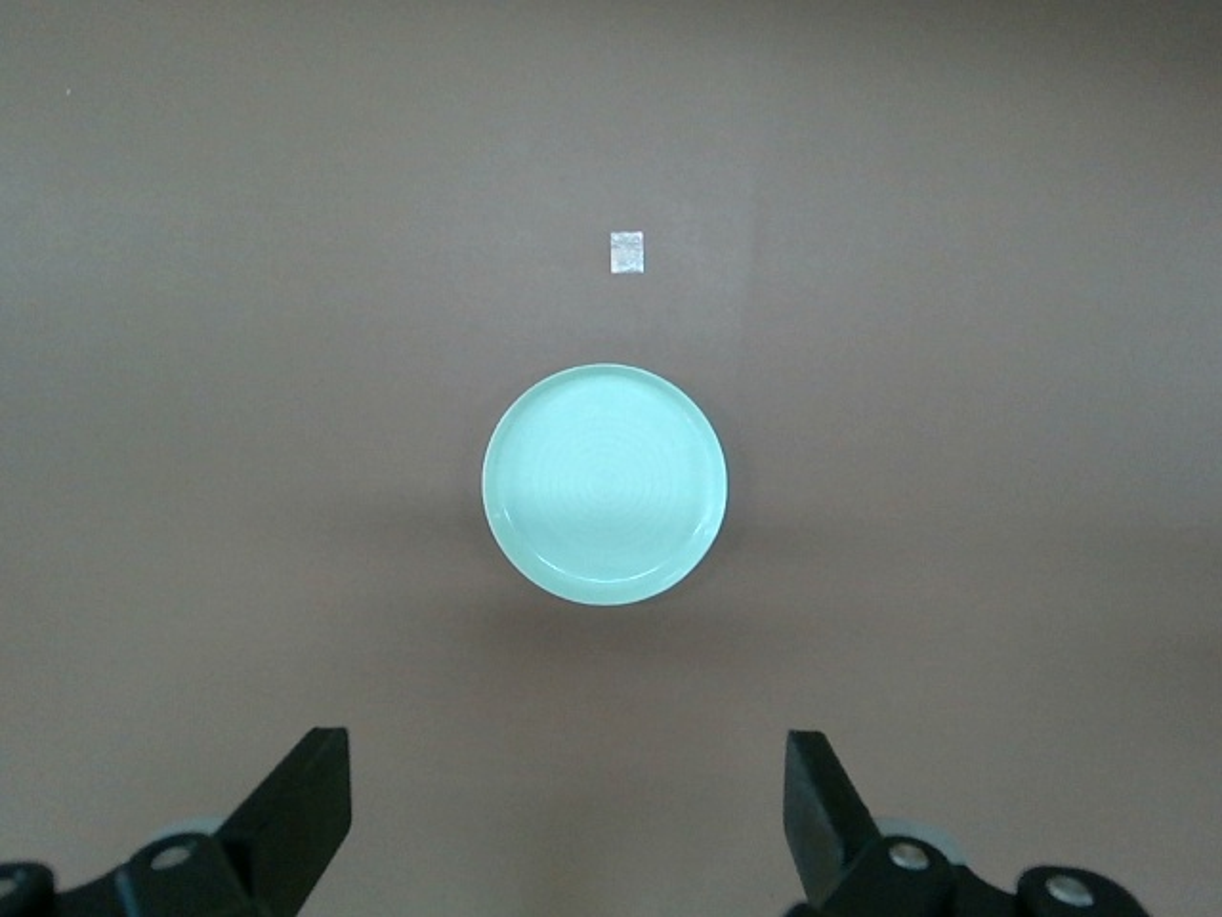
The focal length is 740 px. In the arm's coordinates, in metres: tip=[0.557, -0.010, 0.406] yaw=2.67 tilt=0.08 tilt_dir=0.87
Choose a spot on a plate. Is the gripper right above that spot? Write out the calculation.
Plate: at (604, 463)
Going straight down, the gripper lands at: (613, 458)
Error right in the picture ~ -0.007 m
Error up in the picture ~ -0.004 m
Picture right, in the arm's axes = (cos(yaw), sin(yaw)) = (cos(2.67), sin(2.67)) = (-0.891, 0.454)
Picture up, in the arm's axes = (-sin(yaw), cos(yaw)) = (-0.454, -0.891)
Move = error right * picture right + error up * picture up = -0.007 * (-0.891, 0.454) + (-0.004) * (-0.454, -0.891) = (0.008, 0.000) m
Target = tip + move = (0.557, -0.010) + (0.008, 0.000) = (0.565, -0.010) m
Distance to move = sqrt(0.008**2 + 0.000**2) = 0.008 m
Lined up (within 0.02 m)? 0.008 < 0.02, so yes
